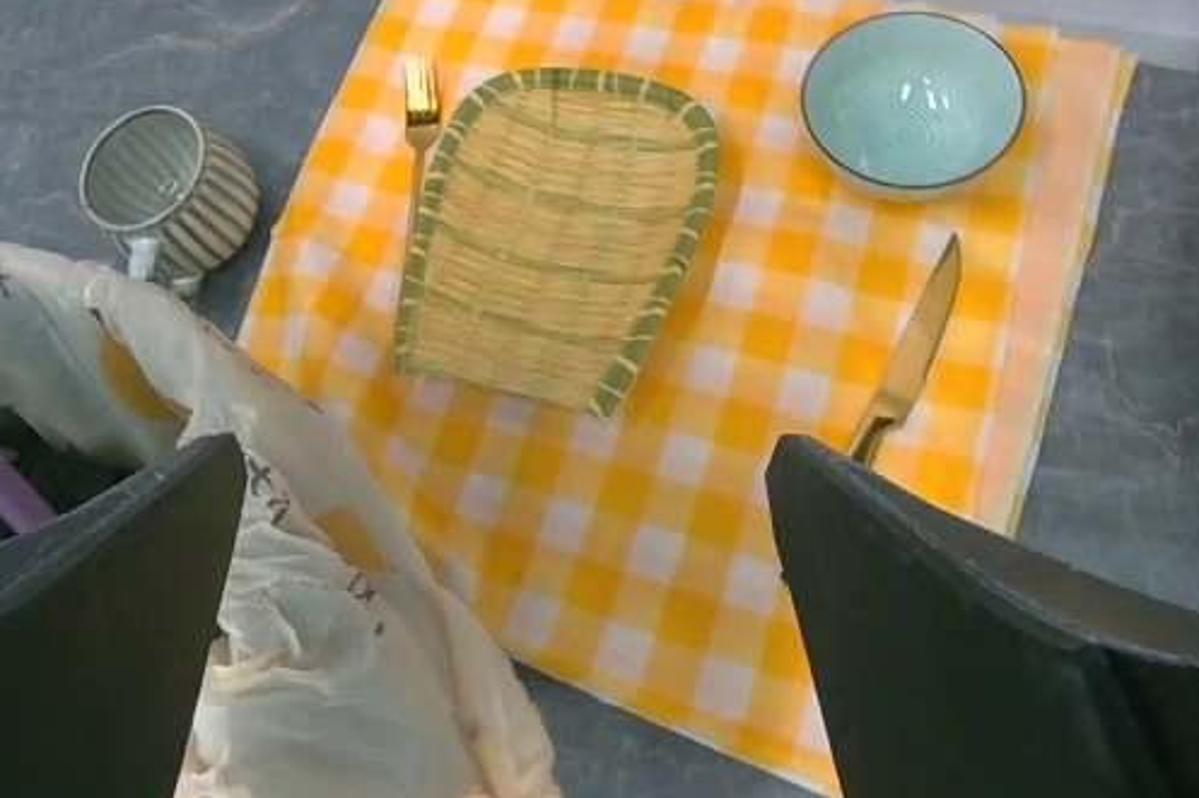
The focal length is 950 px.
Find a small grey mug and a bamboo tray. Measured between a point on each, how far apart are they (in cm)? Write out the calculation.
Small grey mug: pixel (172, 191), depth ~ 60.7 cm
Bamboo tray: pixel (558, 237), depth ~ 56.6 cm
Difference in the image plane ~ 24.9 cm
Depth difference = 60.7 - 56.6 = 4.1 cm
Distance = sqrt(difference in the image plane**2 + depth difference**2) = sqrt(24.9**2 + 4.1**2) = 25.2 cm
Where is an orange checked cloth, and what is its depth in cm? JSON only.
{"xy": [715, 468], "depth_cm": 49.9}
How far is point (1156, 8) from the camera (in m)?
0.55
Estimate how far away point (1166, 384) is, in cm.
47.4
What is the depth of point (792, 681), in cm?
45.1
